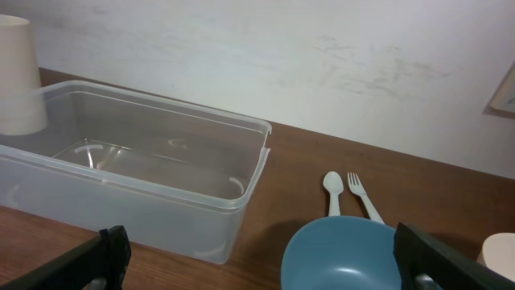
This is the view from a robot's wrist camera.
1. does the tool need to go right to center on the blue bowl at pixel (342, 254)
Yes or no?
yes
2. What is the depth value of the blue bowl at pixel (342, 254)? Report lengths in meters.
0.282 m or so.
